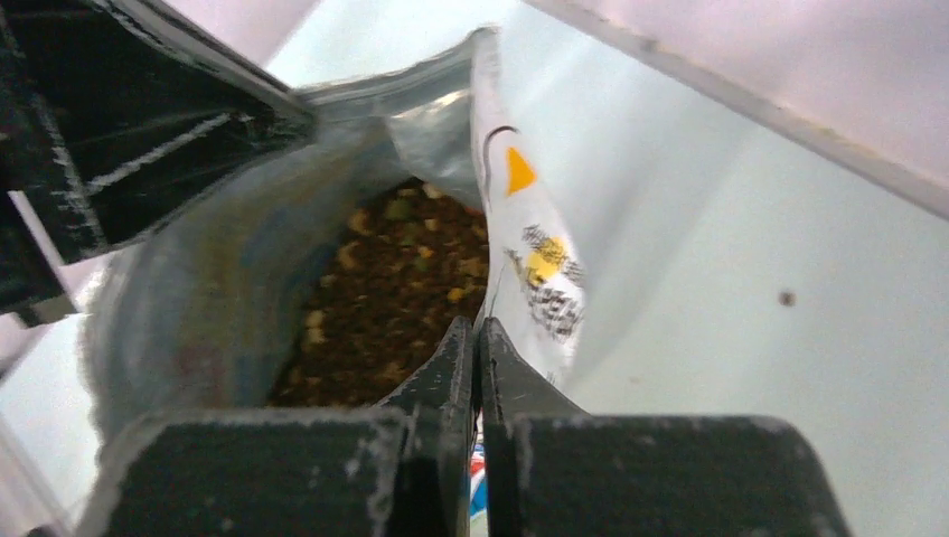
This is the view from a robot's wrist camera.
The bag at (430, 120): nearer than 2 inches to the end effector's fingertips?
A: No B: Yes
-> A
